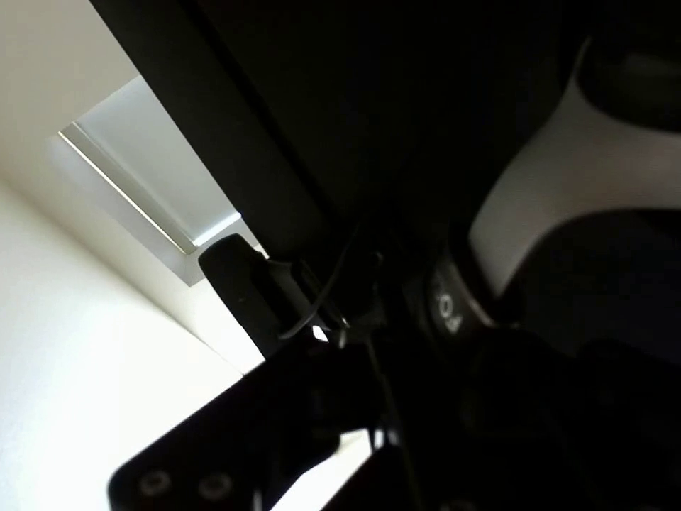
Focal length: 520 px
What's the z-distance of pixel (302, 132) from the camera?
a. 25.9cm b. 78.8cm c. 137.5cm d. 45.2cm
a
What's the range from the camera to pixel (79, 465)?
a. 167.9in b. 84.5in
b
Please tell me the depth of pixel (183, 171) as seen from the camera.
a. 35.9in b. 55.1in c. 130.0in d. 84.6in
c
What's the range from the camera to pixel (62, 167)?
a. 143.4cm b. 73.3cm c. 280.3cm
c
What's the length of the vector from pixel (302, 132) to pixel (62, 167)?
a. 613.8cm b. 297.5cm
b
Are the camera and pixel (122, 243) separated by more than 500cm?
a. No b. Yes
a
